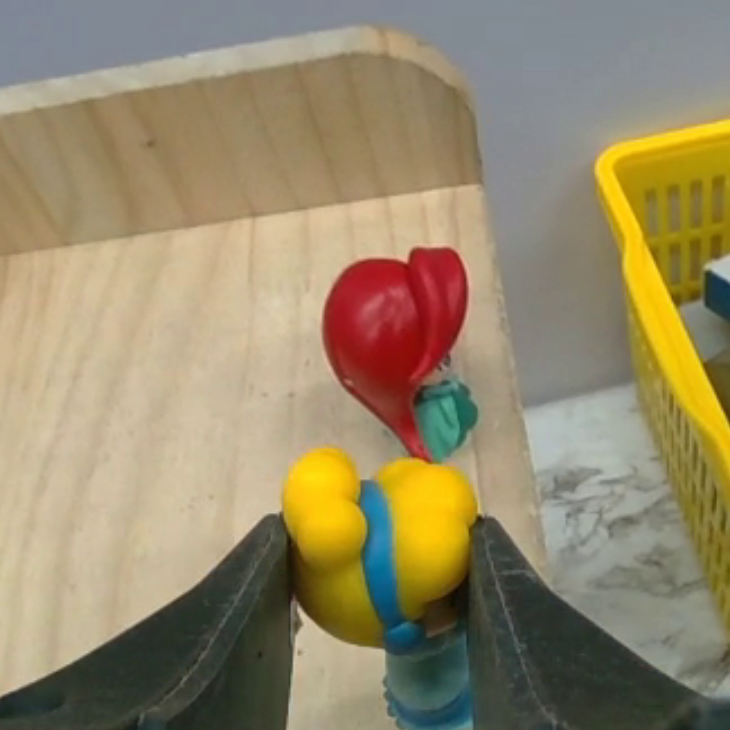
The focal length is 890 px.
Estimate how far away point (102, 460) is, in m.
0.242
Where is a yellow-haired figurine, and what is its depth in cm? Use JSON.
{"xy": [381, 546], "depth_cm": 12.7}
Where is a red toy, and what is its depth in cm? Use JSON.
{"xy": [393, 312], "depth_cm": 19.4}
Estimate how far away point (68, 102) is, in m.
0.254
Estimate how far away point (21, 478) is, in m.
0.242
